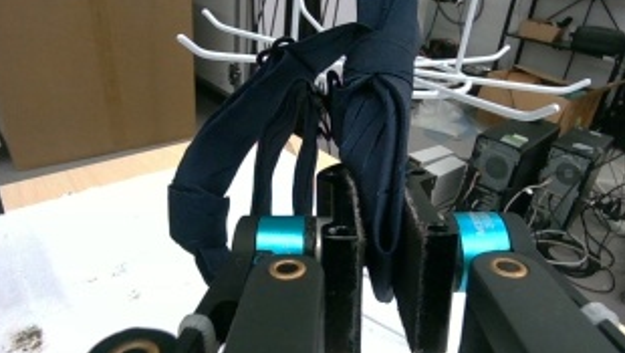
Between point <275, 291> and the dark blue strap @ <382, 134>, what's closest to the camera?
Point <275, 291>.
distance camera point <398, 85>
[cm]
Approx. 8.9 cm.
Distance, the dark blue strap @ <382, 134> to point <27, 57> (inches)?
Approx. 72.9 in.
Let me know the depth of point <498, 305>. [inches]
Approx. 2.4 in.
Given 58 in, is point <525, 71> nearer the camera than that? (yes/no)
No.
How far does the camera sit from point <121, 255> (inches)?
Approx. 15.5 in.
